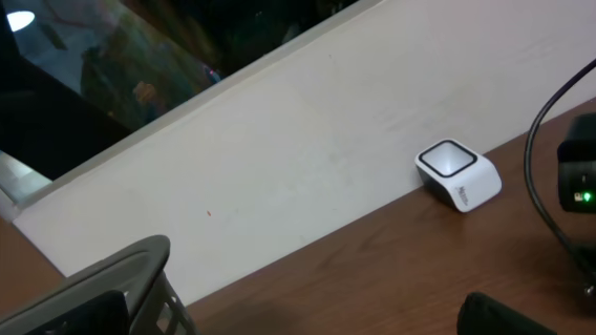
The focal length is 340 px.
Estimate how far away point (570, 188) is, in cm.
23.7
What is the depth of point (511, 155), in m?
0.64
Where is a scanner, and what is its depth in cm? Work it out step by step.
Location: (459, 174)
Opposite edges: (438, 142), (478, 205)
Size in pixels = sqrt((478 - 438)^2 + (205 - 142)^2) = 75 px
Physical size: about 13.4 cm
Distance = focal length * physical size / size in pixels = 340 * 13.4 / 75 = 60.7 cm
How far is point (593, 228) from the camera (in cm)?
42.5
